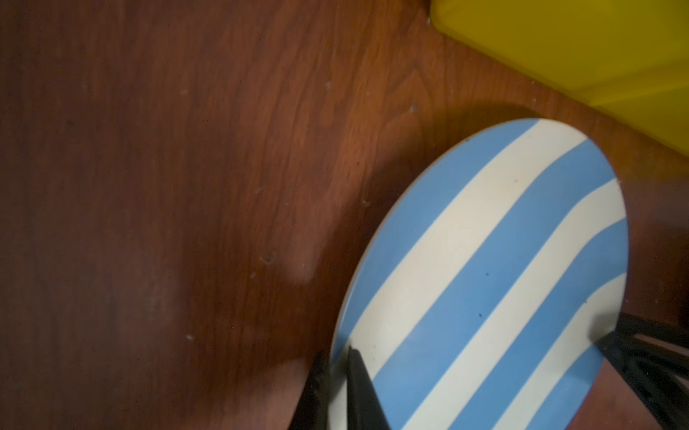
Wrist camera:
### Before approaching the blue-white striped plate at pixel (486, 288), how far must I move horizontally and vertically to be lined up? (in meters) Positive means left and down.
-0.077, -0.004

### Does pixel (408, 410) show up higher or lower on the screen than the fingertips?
lower

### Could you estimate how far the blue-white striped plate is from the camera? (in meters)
0.124

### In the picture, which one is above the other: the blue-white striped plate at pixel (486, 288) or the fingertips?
the blue-white striped plate at pixel (486, 288)

